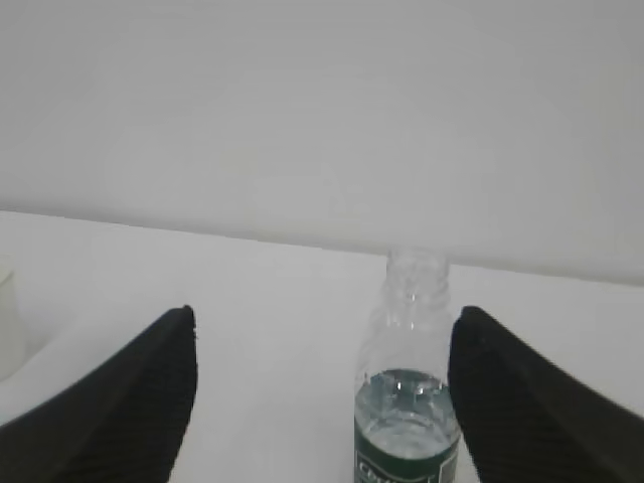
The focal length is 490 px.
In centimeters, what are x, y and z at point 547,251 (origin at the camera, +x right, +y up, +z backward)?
(23.7, -3.0, -52.7)

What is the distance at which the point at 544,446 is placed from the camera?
0.246ft

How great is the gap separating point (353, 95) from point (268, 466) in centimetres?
33.9

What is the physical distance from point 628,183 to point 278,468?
39.5 cm

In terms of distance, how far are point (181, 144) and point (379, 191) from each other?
0.772 feet

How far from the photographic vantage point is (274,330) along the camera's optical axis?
44.8cm

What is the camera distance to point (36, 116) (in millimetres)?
604

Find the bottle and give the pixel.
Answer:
[412,302]

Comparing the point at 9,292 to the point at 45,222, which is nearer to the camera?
the point at 9,292

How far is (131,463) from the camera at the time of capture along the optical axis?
0.08 meters

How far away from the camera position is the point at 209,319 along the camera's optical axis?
1.522 feet

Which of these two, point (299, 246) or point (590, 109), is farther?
point (299, 246)

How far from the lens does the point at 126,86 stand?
0.55m

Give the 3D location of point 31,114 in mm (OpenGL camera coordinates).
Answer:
(-355, 132, -604)

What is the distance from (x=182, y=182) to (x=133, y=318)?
190mm

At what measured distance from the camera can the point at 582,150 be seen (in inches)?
18.17

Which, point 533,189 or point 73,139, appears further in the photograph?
point 73,139

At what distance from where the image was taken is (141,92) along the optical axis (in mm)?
552
